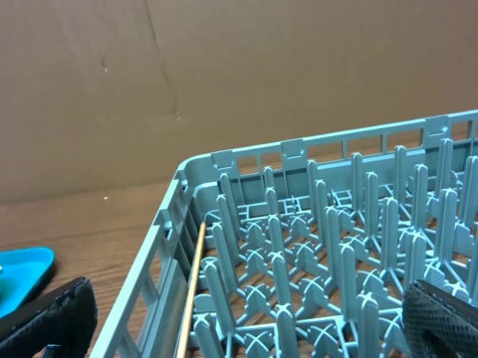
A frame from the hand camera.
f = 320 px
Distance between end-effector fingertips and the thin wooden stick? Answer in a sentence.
It measures 22.0 centimeters.
